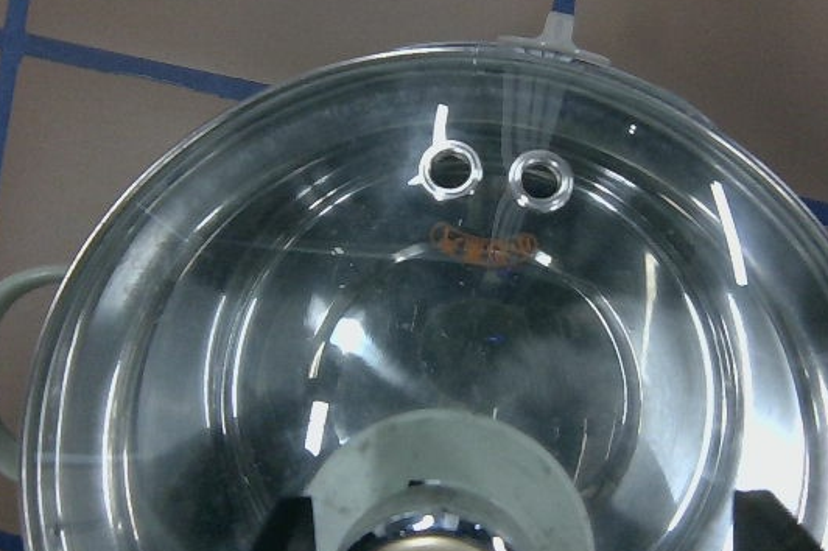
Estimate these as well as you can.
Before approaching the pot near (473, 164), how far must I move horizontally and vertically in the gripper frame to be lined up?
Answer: 1.0 cm left and 7.7 cm up
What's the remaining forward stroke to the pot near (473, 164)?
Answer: around 5.8 cm
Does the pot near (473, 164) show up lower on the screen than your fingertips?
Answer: no
